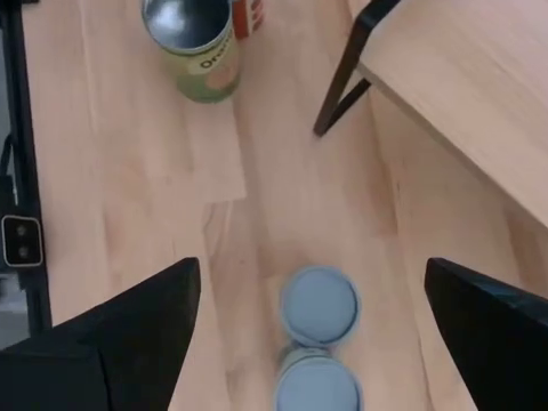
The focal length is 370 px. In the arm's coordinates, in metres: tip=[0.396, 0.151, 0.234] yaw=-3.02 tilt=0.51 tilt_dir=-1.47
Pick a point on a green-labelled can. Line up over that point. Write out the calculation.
Green-labelled can: at (193, 40)
Spot straight below the gripper: (292, 265)
Gap right in the image ≈ -0.078 m
Gap up in the image ≈ 0.165 m
Image right, in the arm's axes = (cos(yaw), sin(yaw)) = (cos(-3.02), sin(-3.02)) = (-0.993, -0.121)
Image up, in the arm's axes = (-sin(yaw), cos(yaw)) = (0.121, -0.993)
Move = gap right · image right + gap up · image up = -0.078 · (-0.993, -0.121) + 0.165 · (0.121, -0.993) = (0.097, -0.154) m
Goal = tip + move = (0.396, 0.151) + (0.097, -0.154) = (0.493, -0.003) m
Distance to move = √(0.097² + (-0.154)²) = 0.182 m
Lined up before moving (within 0.02 m)? 0.182 ≥ 0.02, so no
